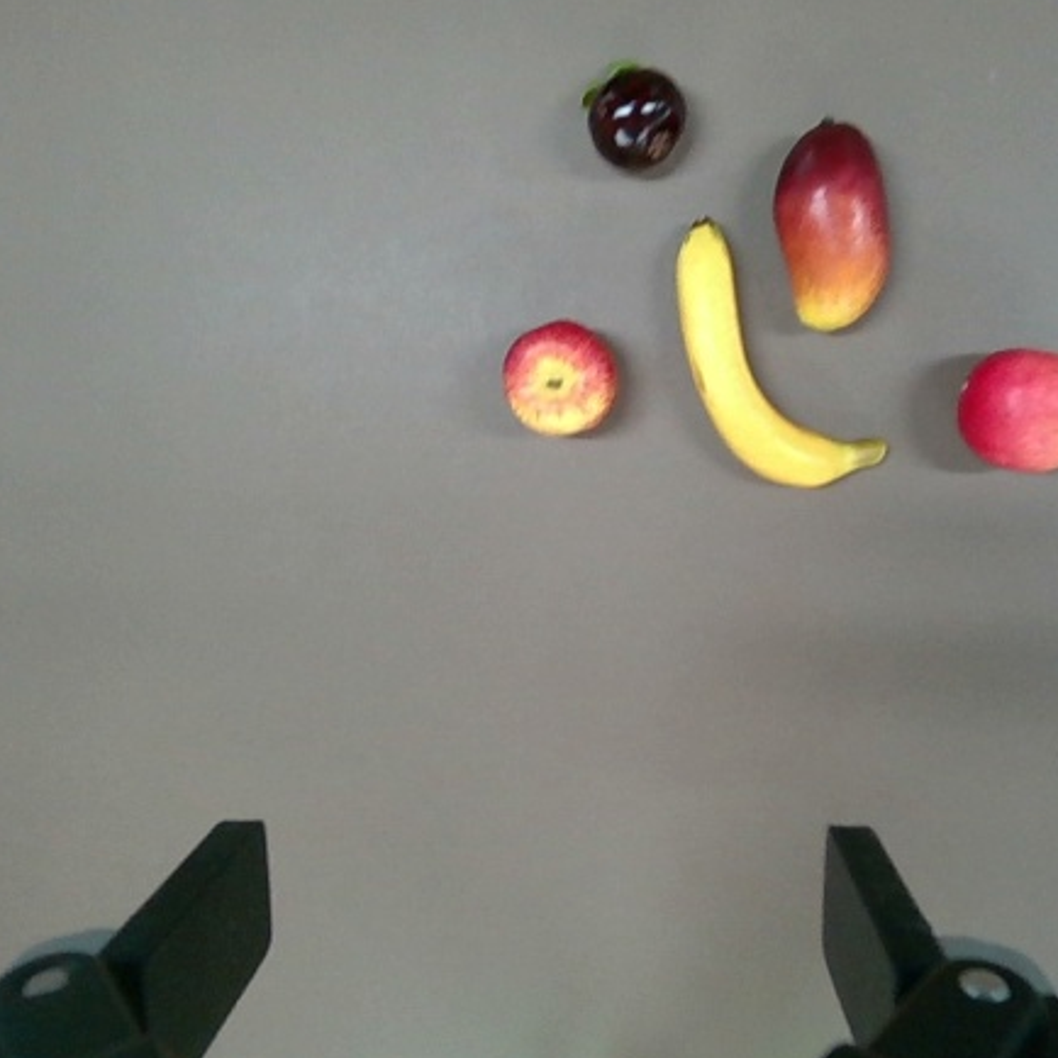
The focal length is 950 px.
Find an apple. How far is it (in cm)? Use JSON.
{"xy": [561, 371], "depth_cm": 58.0}
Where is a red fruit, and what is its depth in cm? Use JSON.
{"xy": [1027, 410], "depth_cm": 54.5}
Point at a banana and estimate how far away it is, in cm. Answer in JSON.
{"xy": [783, 452], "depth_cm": 59.9}
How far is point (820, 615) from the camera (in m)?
0.645
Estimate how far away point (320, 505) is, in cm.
67.6
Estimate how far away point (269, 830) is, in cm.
71.8
